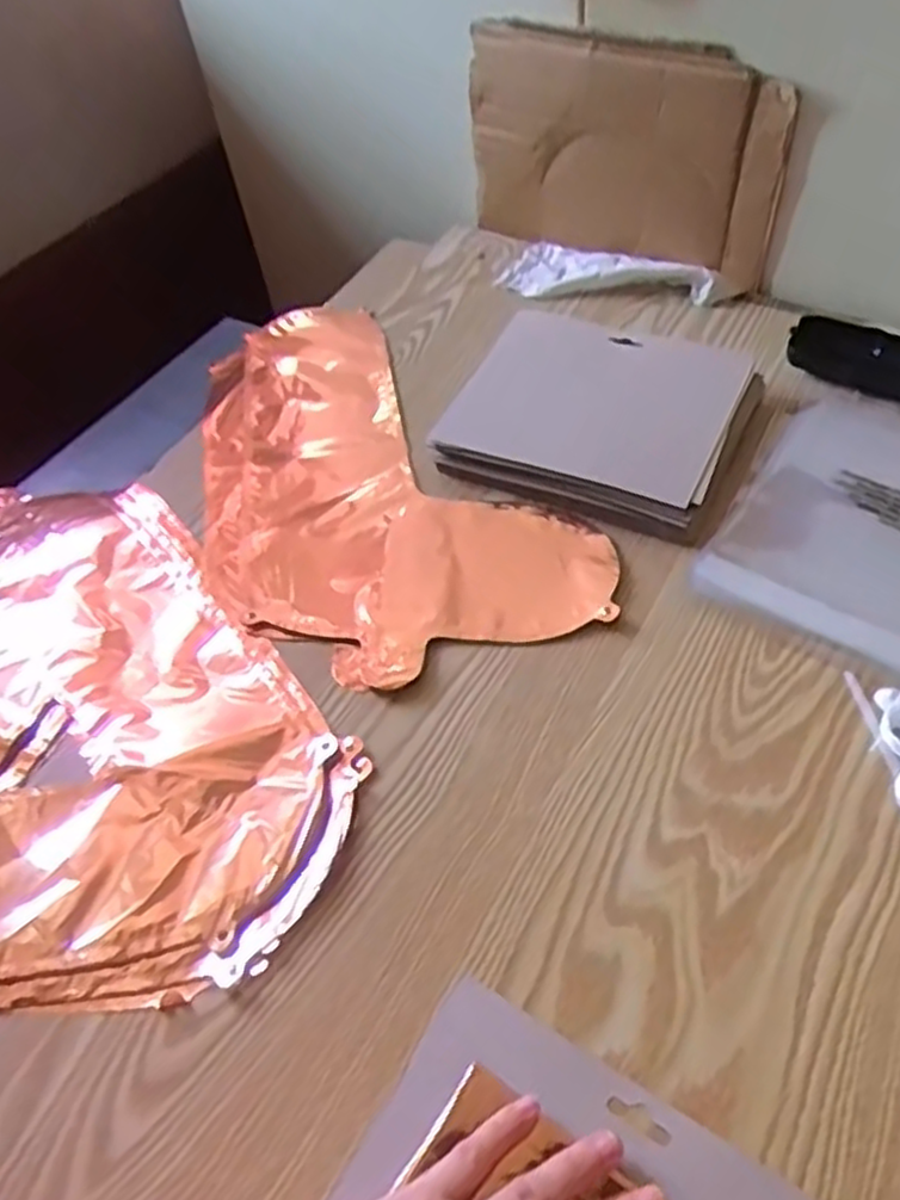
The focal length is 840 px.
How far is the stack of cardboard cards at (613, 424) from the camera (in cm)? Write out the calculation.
Opposite edges: (472, 374), (731, 454)
Actual size ≈ 20.2 cm
Size in pixels = √((731 − 472)² + (454 − 374)²) = 271 px
Depth = focal length × actual size / size in pixels = 840 × 20.2 / 271 = 62.6 cm
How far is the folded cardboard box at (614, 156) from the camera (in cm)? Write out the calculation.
Opposite edges: (469, 101), (788, 164)
Actual size ≈ 27.5 cm
Size in pixels = √((788 − 469)² + (164 − 101)²) = 325 px
Depth = focal length × actual size / size in pixels = 840 × 27.5 / 325 = 71.1 cm
